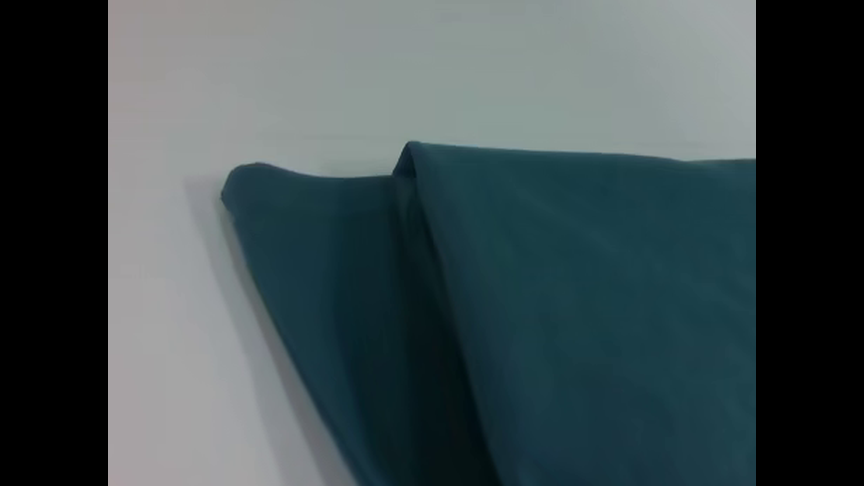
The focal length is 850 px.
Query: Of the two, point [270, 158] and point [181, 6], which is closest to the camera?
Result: point [270, 158]
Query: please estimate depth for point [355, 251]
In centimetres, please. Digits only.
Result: 28.2
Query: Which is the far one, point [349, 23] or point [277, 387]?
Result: point [349, 23]
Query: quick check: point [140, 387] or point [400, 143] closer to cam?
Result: point [140, 387]
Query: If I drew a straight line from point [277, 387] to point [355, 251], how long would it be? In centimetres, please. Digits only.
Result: 5.5
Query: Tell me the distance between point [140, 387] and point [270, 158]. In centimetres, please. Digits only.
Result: 11.5
